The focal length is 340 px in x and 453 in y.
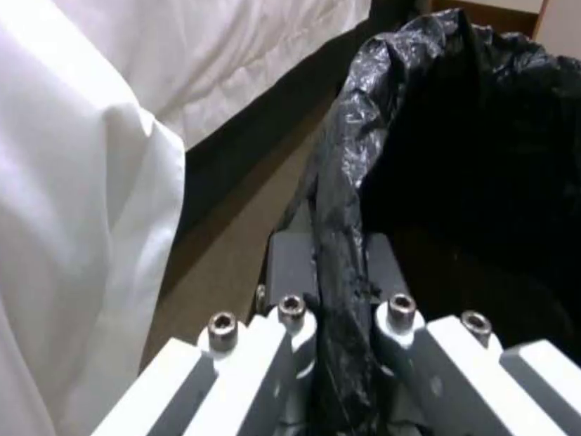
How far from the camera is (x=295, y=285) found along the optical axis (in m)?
0.10

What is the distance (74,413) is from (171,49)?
8.00 inches

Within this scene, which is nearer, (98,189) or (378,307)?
(378,307)

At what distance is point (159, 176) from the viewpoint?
0.582 ft

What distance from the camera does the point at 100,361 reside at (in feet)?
0.61

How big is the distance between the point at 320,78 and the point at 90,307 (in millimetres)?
636

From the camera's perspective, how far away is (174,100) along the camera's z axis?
0.30m

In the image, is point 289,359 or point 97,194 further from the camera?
point 97,194

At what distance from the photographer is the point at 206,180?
1.470ft

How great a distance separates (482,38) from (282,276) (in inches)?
5.38

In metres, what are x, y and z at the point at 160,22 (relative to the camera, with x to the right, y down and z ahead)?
(-0.097, -0.109, 0.256)

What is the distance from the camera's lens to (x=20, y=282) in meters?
0.14

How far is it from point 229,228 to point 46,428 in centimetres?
54.9

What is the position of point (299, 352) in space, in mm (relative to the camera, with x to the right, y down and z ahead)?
(2, 25, 86)

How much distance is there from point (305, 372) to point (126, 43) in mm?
222

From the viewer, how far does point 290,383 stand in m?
0.09

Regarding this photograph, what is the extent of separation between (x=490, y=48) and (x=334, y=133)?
98 mm

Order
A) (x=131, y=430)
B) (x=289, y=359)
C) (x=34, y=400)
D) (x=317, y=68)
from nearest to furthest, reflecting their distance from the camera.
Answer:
1. (x=131, y=430)
2. (x=289, y=359)
3. (x=34, y=400)
4. (x=317, y=68)

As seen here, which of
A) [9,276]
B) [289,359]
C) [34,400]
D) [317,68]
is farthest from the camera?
[317,68]

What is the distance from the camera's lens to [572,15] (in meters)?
1.45

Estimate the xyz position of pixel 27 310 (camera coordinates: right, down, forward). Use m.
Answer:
(-0.112, 0.030, 0.144)

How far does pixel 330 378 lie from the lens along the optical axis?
0.09 m
